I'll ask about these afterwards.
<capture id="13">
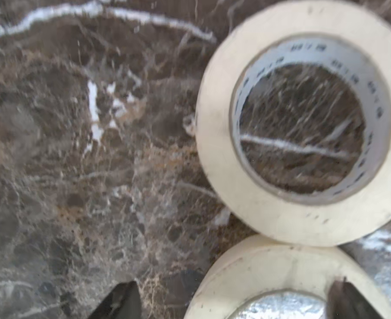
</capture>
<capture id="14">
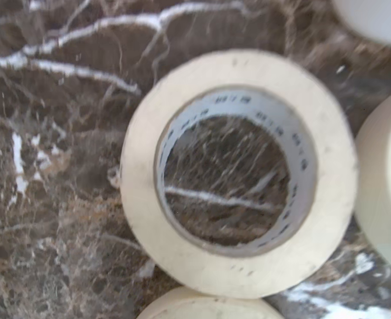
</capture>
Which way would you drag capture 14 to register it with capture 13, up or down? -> up
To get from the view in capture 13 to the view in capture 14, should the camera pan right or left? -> right
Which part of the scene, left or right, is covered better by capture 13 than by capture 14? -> left
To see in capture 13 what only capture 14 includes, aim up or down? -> up
